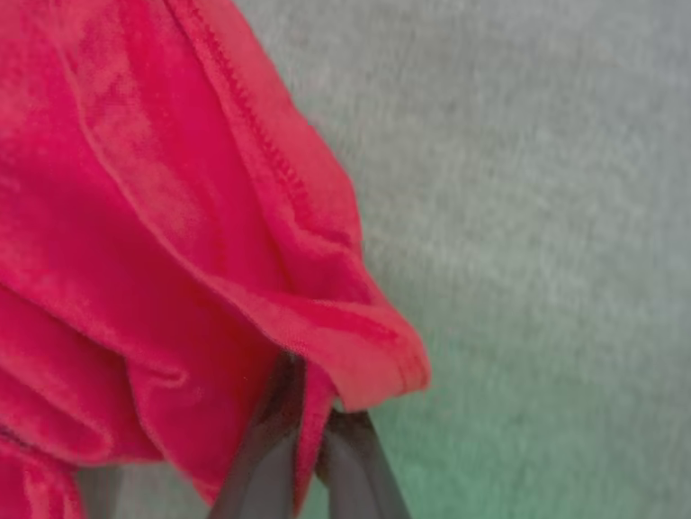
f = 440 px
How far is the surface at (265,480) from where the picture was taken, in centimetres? 6 cm.
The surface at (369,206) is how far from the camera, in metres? 0.10 m.
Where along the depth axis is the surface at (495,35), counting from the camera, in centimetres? 12 cm.
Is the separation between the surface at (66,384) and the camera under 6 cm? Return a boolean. False
